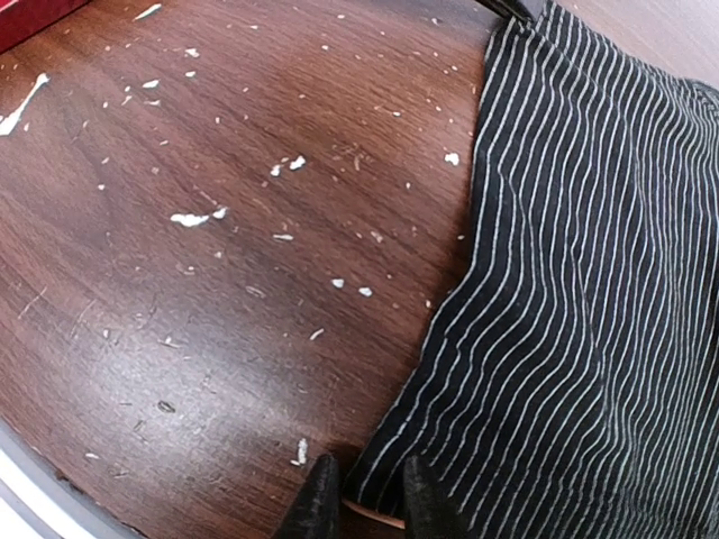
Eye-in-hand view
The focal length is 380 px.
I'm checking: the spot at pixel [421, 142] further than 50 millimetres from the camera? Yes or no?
Yes.
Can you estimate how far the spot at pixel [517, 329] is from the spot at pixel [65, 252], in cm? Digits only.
14.3
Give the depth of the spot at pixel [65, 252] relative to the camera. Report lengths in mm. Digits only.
96
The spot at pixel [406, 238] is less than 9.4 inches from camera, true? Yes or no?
Yes.
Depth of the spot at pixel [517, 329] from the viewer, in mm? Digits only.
106
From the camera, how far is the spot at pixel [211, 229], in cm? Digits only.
10.5
